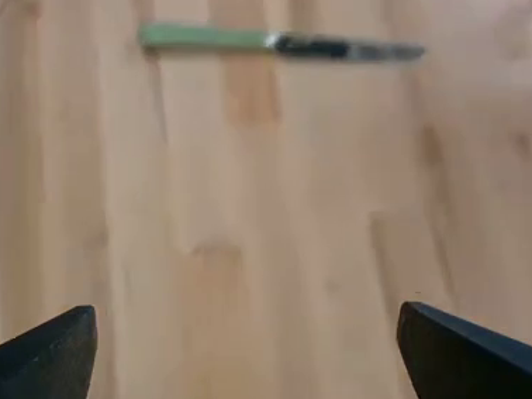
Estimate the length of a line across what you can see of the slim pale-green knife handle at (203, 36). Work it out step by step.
Actual span ≈ 9.7 cm
Endpoints: (139, 34), (265, 39)
Span in the image = √((265 − 139)² + (39 − 34)²) = 126 px
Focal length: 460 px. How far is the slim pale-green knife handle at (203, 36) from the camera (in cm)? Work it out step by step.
Depth = focal length × actual span / span in the image = 460 × 9.7 / 126 = 35.4 cm
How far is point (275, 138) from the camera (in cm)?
33.2
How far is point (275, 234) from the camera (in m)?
0.312
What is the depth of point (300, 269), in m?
0.306
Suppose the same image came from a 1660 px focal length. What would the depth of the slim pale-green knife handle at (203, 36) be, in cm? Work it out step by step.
Depth = focal length × actual span / span in the image = 1660 × 9.7 / 126 = 127.8 cm
